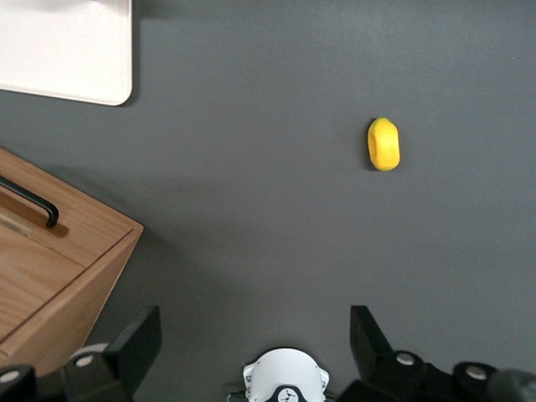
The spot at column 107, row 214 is 1.0 in above the table.
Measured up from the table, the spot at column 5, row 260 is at 8.5 in.
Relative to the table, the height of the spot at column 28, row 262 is 8.0 in.
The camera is 21.5 in above the table.
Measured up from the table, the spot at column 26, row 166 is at 0.6 in.
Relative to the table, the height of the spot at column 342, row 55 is 0.0 in.
